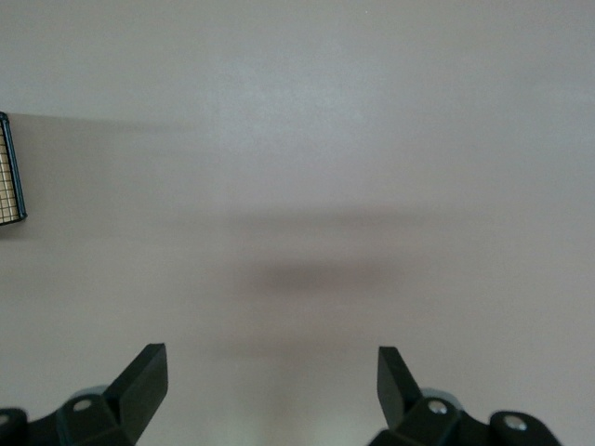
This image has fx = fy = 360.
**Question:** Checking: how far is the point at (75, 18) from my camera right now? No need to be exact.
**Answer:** 491 mm

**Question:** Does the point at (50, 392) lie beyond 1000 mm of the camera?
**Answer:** No

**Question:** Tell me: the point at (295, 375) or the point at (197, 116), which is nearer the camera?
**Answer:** The point at (197, 116)

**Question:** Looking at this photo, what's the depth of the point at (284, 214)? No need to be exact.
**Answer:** 543 mm

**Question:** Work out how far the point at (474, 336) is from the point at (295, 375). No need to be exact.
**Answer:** 301 mm

